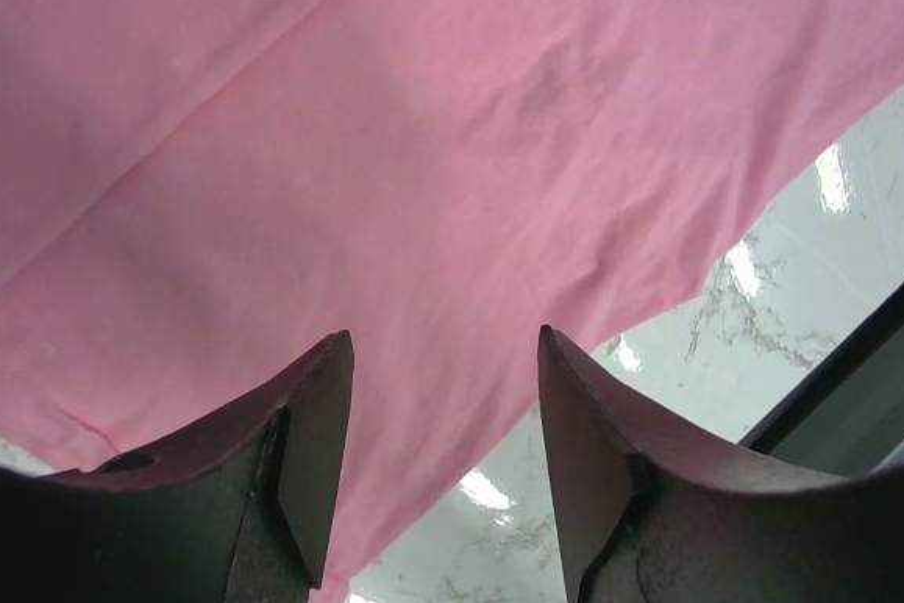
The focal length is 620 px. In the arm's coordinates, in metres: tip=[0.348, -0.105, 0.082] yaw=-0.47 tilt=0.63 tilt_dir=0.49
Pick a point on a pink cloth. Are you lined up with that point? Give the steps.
Pink cloth: at (249, 124)
Going straight down, the gripper lands at: (362, 251)
Error right in the image: about -0.033 m
Error up in the image: about 0.045 m
Image right, in the arm's axes = (cos(yaw), sin(yaw)) = (cos(-0.47), sin(-0.47)) = (0.892, -0.453)
Image up, in the arm's axes = (-sin(yaw), cos(yaw)) = (0.453, 0.892)
Move = error right * image right + error up * image up = -0.033 * (0.892, -0.453) + 0.045 * (0.453, 0.892) = (-0.009, 0.055) m
Target = tip + move = (0.348, -0.105) + (-0.009, 0.055) = (0.339, -0.050) m
Distance to move = sqrt((-0.009)^2 + 0.055^2) = 0.056 m
Lined up (within 0.02 m)? 0.056 >= 0.02, so no
